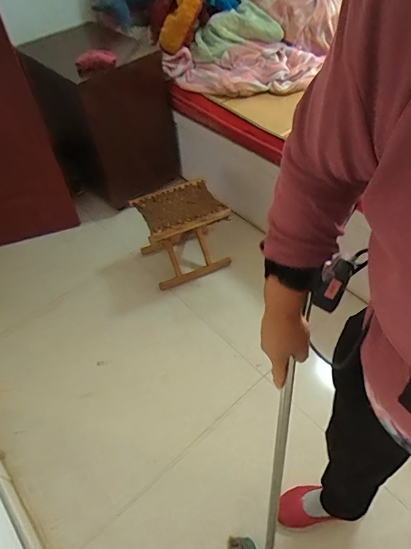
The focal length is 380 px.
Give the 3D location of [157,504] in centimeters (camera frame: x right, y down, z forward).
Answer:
(-13.3, 63.2, 105.0)

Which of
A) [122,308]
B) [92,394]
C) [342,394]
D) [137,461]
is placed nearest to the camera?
[342,394]

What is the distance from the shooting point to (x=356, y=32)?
0.735 ft

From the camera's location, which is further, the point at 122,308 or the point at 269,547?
the point at 122,308

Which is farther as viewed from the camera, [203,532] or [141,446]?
[141,446]

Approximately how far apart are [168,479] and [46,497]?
0.349m

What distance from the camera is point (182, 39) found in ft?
4.881

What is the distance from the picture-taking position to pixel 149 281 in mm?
1741

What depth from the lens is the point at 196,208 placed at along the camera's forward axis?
4.961ft

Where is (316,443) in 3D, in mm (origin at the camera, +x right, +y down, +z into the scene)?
(335, 508, 1149)

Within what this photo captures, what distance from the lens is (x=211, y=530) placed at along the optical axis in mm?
1030

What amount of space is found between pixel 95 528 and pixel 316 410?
27.86 inches

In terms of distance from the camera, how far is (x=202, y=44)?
1.604m

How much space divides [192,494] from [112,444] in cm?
30.3

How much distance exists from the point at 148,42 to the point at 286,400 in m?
1.433

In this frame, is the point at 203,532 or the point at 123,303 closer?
the point at 203,532

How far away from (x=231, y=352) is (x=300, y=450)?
15.14 inches

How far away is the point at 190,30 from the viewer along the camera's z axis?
59.75 inches

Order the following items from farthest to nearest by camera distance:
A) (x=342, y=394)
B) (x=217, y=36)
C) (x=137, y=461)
(x=217, y=36), (x=137, y=461), (x=342, y=394)

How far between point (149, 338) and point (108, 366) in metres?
0.180

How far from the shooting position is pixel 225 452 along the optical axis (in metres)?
1.137

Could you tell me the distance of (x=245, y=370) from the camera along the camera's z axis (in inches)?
52.04

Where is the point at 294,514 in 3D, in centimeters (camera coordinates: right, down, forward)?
(23.3, 62.3, 99.2)
